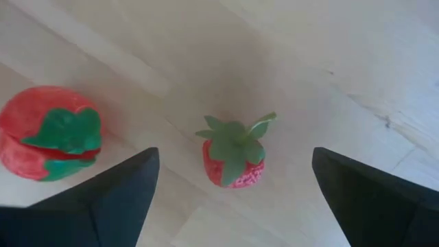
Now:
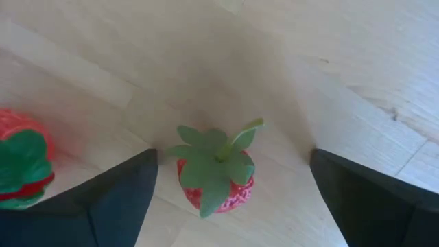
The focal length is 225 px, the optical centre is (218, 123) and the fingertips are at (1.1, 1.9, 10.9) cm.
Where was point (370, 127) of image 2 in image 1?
[367, 131]
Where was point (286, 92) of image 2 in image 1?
[296, 96]
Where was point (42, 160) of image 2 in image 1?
[97, 134]
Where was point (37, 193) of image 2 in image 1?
[91, 159]
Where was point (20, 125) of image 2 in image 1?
[86, 105]
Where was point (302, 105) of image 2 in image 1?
[309, 107]
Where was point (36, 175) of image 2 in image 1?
[92, 145]
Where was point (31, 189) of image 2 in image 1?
[88, 155]
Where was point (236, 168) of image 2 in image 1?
[251, 152]
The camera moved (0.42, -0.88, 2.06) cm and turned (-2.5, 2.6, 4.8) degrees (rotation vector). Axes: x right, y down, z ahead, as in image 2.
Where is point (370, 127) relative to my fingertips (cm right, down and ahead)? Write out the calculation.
Match in image 1: (367, 131)
Lens distortion: small
Without the rotation = (367, 131) rotated by (2.5, -2.6, -4.8) degrees = (353, 109)
Parallax in y = 109 − 127 = -18 px
Pixels from centre = 109 − 123 = -14 px
Depth = (focal length × move down − pixels from centre × move ahead) / parallax = (225 × (-0.88) − (-14) × 2.06) / (-18) = (-198 − (-28.84)) / (-18) = -169.16 / (-18) = 9.4 cm
Right of the camera = (x − centre x) × depth / focal length = (370 − 218) × 9.4 / 225 = 6.4 cm
Down from the camera = (y − centre y) × depth / focal length = (127 − 123) × 9.4 / 225 = 0.2 cm
From the fingertips = (right, down, depth) − fingertips = (6.4, 0.2, 9.4) − (1.1, 1.9, 10.9) = (5.3, -1.7, -1.5) cm
Would closing now pinch that exact spot? no
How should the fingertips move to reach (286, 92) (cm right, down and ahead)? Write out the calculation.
Match in image 1: (296, 96)
Lens distortion: small
Without the rotation = (296, 96) rotated by (2.5, -2.6, -4.8) degrees = (282, 80)
Parallax in y = 80 − 92 = -12 px
Pixels from centre = 80 − 123 = -43 px
Depth = (focal length × move down − pixels from centre × move ahead) / parallax = (225 × (-0.88) − (-43) × 2.06) / (-12) = (-198 − (-88.58)) / (-12) = -109.42 / (-12) = 9.1 cm
Right of the camera = (x − centre x) × depth / focal length = (286 − 218) × 9.1 / 225 = 2.8 cm
Down from the camera = (y − centre y) × depth / focal length = (92 − 123) × 9.1 / 225 = -1.3 cm
From the fingertips = (right, down, depth) − fingertips = (2.8, -1.3, 9.1) − (1.1, 1.9, 10.9) = (1.7, -3.2, -1.8) cm
Would closing now pinch that exact spot? no
